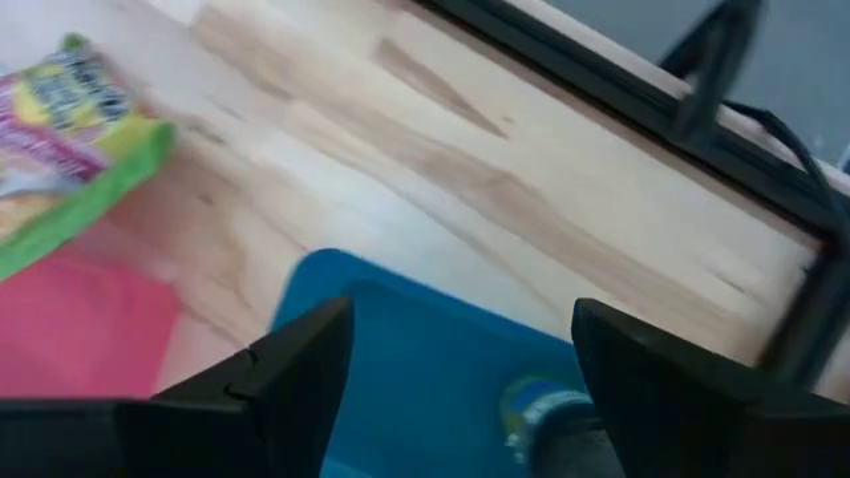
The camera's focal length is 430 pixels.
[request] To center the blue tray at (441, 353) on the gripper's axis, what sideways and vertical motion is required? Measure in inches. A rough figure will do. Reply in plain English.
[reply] Go 0 in left and 4 in down.
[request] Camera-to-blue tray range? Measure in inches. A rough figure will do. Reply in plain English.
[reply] Depth: 10 in.
